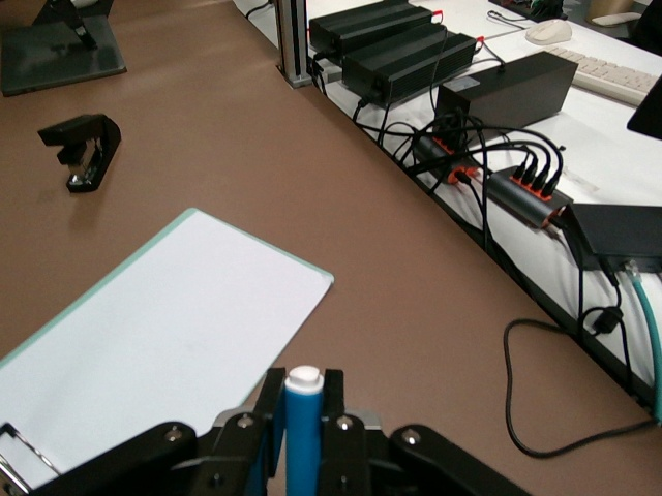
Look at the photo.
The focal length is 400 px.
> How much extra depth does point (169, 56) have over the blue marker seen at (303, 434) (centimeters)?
Around 67.6 cm
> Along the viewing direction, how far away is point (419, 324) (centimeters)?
Around 40.2 cm
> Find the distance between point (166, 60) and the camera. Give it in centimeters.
Around 80.3 cm
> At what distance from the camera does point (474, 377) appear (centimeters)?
Around 36.4 cm
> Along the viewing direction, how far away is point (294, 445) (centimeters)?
Around 14.0 cm
